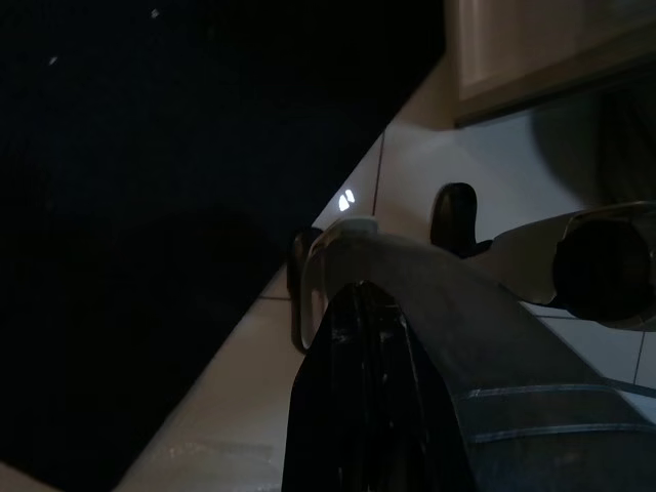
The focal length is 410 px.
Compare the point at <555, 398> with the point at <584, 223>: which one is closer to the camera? The point at <555, 398>.
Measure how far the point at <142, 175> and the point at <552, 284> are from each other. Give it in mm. About 504 mm.
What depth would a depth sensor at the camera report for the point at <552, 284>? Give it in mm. About 382 mm.
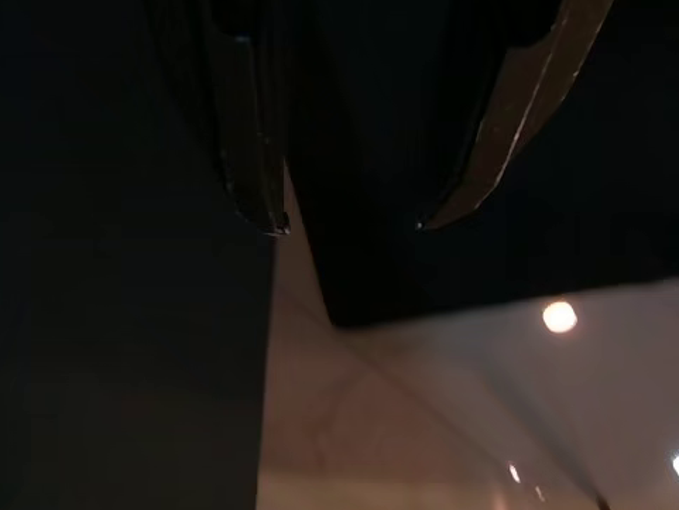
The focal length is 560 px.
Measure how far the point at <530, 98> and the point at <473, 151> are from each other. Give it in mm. About 12 mm.
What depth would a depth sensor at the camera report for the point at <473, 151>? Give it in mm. About 85 mm.
